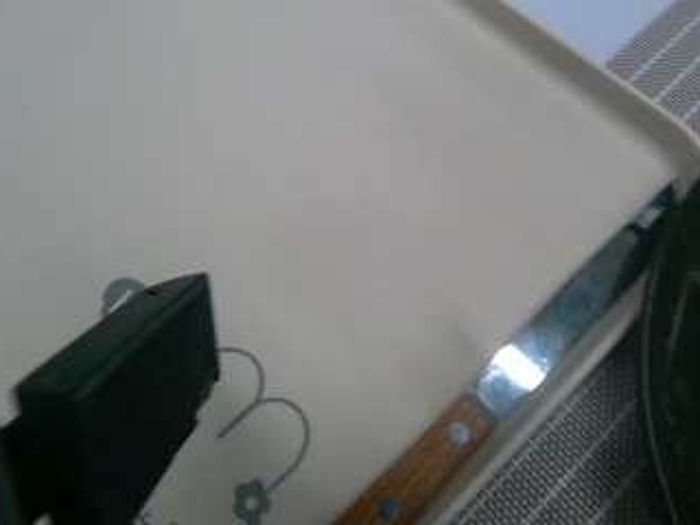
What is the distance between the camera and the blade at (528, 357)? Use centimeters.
15 cm
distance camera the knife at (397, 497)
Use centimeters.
13 cm
